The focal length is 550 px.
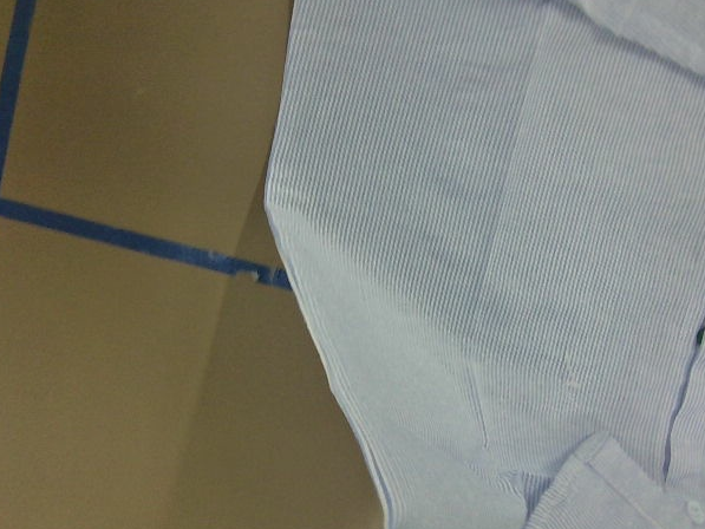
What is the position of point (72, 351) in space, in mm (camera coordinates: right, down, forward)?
(-152, 47, 297)

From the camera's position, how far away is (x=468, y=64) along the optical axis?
0.29 meters

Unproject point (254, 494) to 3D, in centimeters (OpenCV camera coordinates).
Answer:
(-5.7, 13.3, 31.6)

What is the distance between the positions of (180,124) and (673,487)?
349 mm

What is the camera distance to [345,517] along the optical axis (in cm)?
31.9

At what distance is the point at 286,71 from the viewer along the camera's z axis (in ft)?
0.94

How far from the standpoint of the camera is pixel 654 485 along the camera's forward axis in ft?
1.04

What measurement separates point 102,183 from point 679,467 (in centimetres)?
36.7

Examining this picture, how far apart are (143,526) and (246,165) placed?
0.21 metres

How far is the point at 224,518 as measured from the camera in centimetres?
31.7

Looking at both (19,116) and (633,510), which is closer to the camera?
(19,116)

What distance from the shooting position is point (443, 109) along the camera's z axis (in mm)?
294

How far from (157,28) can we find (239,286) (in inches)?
5.55

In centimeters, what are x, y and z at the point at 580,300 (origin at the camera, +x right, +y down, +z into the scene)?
(12.8, 2.0, 31.0)

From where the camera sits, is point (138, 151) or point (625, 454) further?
point (625, 454)

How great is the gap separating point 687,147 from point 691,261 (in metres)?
0.06

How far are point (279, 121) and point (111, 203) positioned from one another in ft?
0.33

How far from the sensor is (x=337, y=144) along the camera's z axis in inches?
11.51

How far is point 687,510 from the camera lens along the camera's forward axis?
0.32m

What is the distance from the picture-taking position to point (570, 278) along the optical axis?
308mm
